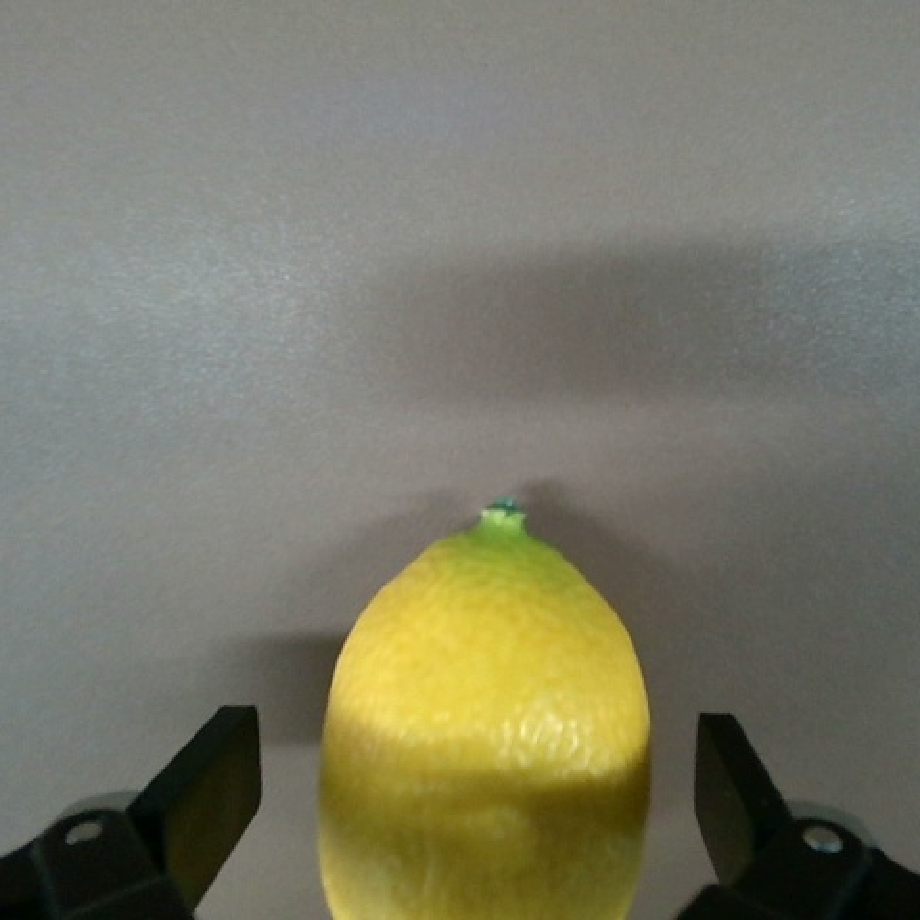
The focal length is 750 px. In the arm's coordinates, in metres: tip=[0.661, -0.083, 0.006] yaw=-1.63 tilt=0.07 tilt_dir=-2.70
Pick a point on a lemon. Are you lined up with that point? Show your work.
Lemon: at (485, 729)
Spot straight below the gripper: (478, 749)
Offset right in the image ≈ 0.002 m
Offset up in the image ≈ 0.027 m
Image right, in the arm's axes = (cos(yaw), sin(yaw)) = (cos(-1.63), sin(-1.63)) = (-0.059, -0.998)
Image up, in the arm's axes = (-sin(yaw), cos(yaw)) = (0.998, -0.059)
Move = offset right * image right + offset up * image up = 0.002 * (-0.059, -0.998) + 0.027 * (0.998, -0.059) = (0.027, -0.004) m
Target = tip + move = (0.661, -0.083) + (0.027, -0.004) = (0.688, -0.087) m
Length of the move = sqrt(0.027^2 + (-0.004)^2) = 0.027 m
Lined up (within 0.02 m)? 0.027 >= 0.02, so no
